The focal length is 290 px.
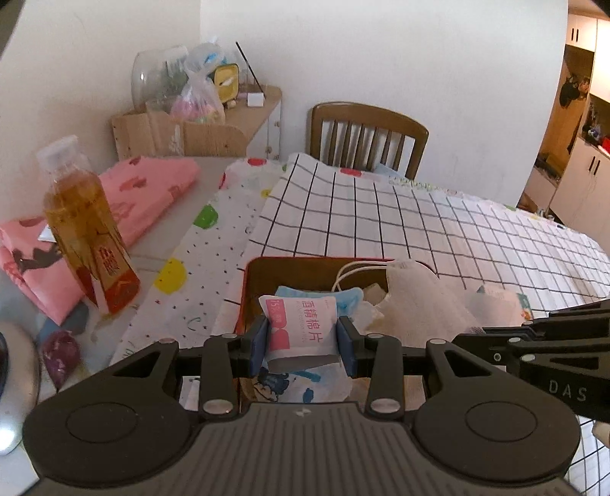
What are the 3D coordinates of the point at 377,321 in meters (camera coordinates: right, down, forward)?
(0.048, 0.043, 0.175)

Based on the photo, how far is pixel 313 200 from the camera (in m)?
0.444

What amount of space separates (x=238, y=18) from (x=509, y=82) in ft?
3.751

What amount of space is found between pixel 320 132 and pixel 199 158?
63.5cm

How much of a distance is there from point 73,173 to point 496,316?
0.450 metres

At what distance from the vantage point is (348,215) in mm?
421

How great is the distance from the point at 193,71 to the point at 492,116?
117.7 cm

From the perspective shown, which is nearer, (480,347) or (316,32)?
(480,347)

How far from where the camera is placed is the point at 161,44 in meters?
0.608

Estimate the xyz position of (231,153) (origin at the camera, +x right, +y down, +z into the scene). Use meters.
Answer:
(-0.149, -0.210, 0.561)

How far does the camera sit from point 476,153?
1066 millimetres

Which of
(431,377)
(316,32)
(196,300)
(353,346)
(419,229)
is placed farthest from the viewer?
(316,32)

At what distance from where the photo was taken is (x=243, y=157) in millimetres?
559

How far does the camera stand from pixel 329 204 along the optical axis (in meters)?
0.441

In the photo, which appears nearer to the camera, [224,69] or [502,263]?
[502,263]

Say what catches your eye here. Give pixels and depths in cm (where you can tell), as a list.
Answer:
- wooden chair (366, 117): 96.2 cm
- white-and-pink wipes packet (300, 324): 13.4 cm
- amber tea bottle (88, 237): 20.0 cm
- cluttered shelf (228, 118)
- red tin (246, 294): 23.2 cm

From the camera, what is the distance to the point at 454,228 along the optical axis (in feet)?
1.407

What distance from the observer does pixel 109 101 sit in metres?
0.486
